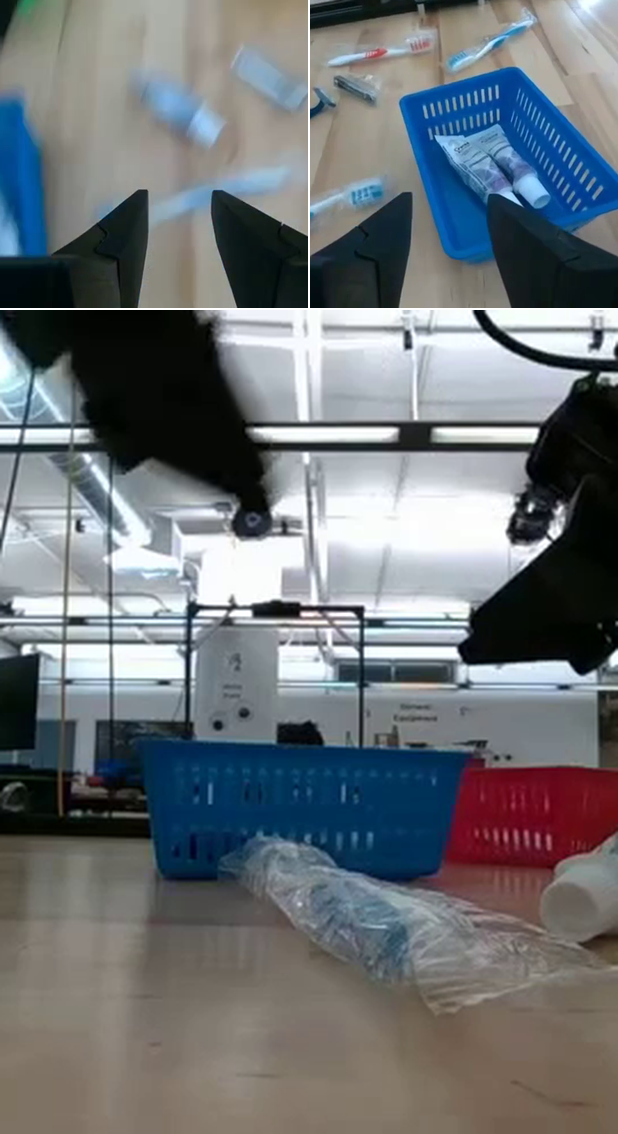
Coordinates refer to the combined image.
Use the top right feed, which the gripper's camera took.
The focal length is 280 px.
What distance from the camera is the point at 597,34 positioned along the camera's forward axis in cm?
39.6

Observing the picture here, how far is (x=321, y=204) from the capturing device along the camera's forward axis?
0.759 feet

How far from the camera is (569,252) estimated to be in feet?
0.21

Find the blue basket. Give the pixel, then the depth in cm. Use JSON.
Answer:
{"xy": [586, 174], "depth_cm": 19.9}

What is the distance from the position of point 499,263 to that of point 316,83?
37.9 centimetres

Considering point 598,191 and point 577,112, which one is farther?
point 577,112

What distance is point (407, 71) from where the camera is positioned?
1.222 ft

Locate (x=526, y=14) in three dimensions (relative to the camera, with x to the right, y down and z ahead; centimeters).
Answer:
(9.7, -22.1, 45.2)

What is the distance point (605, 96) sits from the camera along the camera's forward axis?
313 millimetres

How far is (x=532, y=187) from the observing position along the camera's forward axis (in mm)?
210

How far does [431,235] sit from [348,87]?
0.23 meters

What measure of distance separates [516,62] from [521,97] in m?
0.13

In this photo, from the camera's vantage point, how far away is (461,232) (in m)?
0.21

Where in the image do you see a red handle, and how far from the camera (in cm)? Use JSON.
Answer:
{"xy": [382, 51], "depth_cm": 39.6}

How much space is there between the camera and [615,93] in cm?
31.4

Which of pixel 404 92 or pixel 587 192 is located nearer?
pixel 587 192

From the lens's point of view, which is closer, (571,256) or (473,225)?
(571,256)

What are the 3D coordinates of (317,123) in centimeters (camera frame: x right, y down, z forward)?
(-17.6, -3.7, 31.3)

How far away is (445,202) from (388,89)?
7.43 inches
